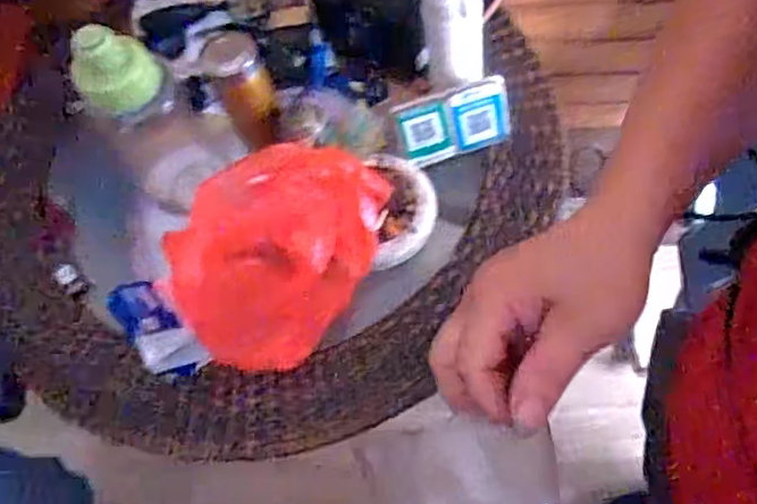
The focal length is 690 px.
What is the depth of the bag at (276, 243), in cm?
78.5
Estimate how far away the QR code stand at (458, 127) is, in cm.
88.1
